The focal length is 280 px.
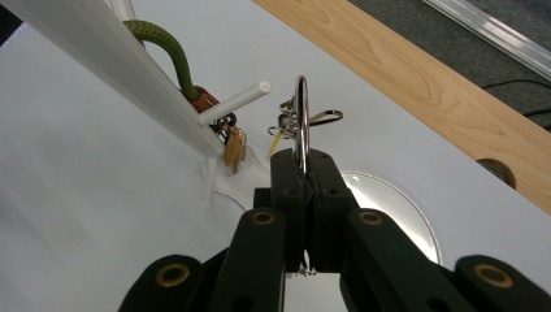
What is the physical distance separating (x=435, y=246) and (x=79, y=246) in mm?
354

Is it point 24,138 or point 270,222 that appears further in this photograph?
point 24,138

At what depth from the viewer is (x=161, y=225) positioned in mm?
293

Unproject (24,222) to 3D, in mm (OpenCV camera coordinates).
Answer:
(-273, 73, 305)

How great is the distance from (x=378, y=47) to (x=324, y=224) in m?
0.323

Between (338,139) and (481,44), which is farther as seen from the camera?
(481,44)

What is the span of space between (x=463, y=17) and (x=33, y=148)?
1.286m

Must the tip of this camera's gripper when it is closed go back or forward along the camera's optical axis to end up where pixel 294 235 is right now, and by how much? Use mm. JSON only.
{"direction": "back", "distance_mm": 33}

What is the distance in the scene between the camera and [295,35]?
332 mm

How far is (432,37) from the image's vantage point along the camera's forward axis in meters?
1.010

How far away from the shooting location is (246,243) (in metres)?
0.062

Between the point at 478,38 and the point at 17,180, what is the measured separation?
129.7 cm

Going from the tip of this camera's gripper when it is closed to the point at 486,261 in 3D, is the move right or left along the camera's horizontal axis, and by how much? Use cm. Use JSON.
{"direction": "right", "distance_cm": 3.5}

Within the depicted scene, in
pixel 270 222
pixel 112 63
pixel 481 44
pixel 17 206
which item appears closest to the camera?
pixel 270 222

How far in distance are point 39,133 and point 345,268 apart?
0.392 m

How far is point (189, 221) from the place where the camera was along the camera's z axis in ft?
0.956

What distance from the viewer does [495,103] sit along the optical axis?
1.035 ft

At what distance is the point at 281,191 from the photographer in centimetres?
8.2

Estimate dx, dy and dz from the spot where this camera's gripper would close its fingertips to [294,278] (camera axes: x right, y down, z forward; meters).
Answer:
(0.009, 0.106, 0.146)

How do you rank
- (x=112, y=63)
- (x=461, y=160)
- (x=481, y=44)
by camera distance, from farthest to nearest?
1. (x=481, y=44)
2. (x=461, y=160)
3. (x=112, y=63)

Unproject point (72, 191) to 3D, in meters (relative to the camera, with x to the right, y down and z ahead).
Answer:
(-0.223, 0.040, 0.309)

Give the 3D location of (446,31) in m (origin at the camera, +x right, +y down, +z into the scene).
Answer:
(0.618, -0.447, 1.011)

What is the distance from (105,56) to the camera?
0.092m

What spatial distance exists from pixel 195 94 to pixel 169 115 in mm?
31

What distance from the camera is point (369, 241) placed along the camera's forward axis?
0.208ft

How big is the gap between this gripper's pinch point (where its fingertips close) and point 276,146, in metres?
0.190

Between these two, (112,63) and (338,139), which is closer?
(112,63)
